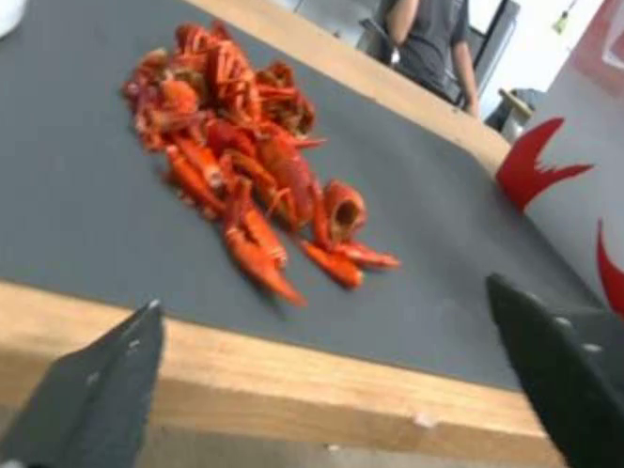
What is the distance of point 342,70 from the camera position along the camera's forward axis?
25.66 inches

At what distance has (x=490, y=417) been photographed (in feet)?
0.794

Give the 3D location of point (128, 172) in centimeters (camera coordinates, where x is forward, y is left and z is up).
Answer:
(22.8, 9.3, 2.3)

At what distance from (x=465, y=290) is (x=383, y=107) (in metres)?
0.325

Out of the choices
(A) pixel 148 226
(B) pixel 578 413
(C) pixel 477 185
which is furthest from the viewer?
(C) pixel 477 185

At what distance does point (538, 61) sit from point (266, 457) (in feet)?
10.226

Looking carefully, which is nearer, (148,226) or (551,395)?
(551,395)

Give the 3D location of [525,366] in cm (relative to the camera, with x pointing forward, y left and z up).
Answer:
(11.5, -5.3, -2.5)

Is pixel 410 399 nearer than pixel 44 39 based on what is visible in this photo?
Yes

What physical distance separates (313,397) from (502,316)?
3.42 inches

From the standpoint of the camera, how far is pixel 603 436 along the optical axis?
0.288ft

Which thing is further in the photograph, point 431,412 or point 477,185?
point 477,185

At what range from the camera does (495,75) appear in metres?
3.338

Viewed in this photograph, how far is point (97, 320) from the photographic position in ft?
0.525

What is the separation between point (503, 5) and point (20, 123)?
133.85 inches

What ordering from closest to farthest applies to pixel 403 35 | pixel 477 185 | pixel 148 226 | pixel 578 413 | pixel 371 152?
pixel 578 413, pixel 148 226, pixel 371 152, pixel 477 185, pixel 403 35

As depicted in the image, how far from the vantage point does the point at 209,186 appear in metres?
0.240

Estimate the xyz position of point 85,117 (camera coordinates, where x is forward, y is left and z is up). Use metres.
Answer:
(0.243, 0.123, 0.047)

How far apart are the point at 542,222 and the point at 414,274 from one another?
13.35 inches

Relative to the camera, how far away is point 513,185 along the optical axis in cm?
62.5

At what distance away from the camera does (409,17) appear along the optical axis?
2176mm

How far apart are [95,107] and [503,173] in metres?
0.548

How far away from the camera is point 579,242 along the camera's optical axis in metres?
0.525
